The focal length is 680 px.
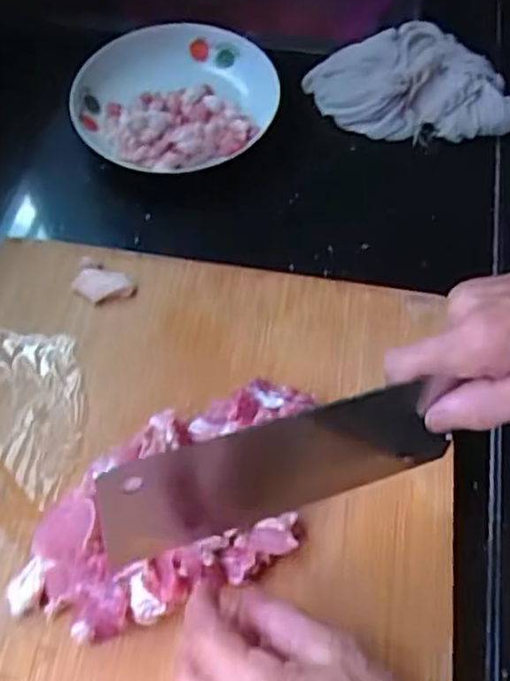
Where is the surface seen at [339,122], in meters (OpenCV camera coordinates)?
(0.072, -0.185, 0.567)

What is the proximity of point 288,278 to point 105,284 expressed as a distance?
0.127 m

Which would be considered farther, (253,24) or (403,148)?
(253,24)

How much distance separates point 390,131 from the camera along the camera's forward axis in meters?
0.561

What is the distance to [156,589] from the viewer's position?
0.358m

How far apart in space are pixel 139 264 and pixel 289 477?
0.732 feet

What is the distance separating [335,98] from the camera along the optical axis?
1.854 feet

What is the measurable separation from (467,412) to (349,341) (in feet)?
0.478

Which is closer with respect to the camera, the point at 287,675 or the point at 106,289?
the point at 287,675

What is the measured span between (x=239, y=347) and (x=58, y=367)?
0.118 metres

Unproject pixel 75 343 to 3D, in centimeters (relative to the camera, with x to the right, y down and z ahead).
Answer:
(-12.0, 0.2, 44.7)

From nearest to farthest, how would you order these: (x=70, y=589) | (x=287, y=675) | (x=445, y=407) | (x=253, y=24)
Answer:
(x=287, y=675)
(x=445, y=407)
(x=70, y=589)
(x=253, y=24)

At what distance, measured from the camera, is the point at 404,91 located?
55.7cm

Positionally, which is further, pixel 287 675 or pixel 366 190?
pixel 366 190

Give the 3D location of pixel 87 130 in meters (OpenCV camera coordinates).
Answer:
(-0.137, -0.172, 0.537)

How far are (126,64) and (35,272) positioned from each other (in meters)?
0.227

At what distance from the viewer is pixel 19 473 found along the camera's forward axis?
41.3 cm

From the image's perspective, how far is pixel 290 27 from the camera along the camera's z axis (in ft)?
3.843

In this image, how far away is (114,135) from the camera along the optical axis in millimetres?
544

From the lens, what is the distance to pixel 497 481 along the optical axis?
420mm

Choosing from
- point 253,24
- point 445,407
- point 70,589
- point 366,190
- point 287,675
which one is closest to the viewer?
point 287,675

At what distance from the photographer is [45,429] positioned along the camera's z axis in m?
0.422

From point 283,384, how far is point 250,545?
10.7 centimetres
